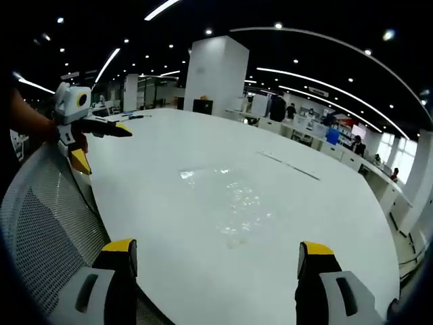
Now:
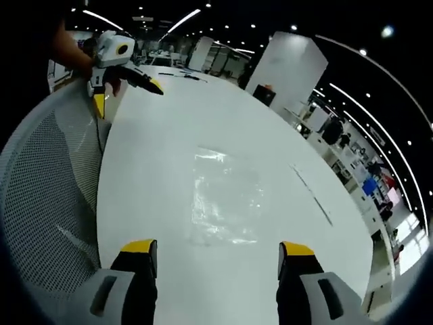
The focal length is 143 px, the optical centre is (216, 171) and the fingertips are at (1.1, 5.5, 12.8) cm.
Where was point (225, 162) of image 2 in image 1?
[209, 174]
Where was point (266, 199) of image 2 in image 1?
[259, 187]
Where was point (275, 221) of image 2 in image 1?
[276, 200]
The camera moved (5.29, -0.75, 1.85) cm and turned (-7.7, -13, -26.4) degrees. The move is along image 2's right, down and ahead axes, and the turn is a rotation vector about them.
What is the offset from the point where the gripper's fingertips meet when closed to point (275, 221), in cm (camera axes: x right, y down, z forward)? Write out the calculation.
Match in image 1: (276, 200)
Lens distortion: too large to triangulate
Depth by eye ≈ 28.0 cm
Right of the camera ≈ 12.8 cm
Down from the camera ≈ 10.7 cm
Offset = (right, down, depth) − fingertips = (12.8, 10.7, 28.0) − (1.1, 5.5, 12.8) = (11.7, 5.2, 15.2) cm
Between the fingers? no
